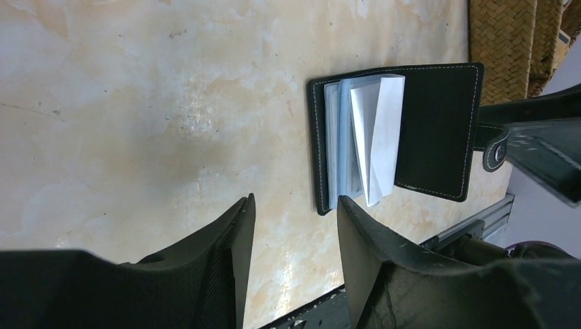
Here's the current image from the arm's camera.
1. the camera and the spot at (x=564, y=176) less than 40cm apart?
yes
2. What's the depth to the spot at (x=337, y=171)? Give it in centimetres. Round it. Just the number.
22
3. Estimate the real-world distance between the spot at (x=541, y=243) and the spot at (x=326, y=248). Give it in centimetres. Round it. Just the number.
36
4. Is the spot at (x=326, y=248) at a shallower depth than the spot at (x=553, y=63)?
yes
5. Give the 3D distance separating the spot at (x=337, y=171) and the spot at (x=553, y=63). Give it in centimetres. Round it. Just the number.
36
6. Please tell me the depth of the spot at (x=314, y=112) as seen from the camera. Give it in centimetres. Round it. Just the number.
20
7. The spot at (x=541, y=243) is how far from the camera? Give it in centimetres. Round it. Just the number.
41
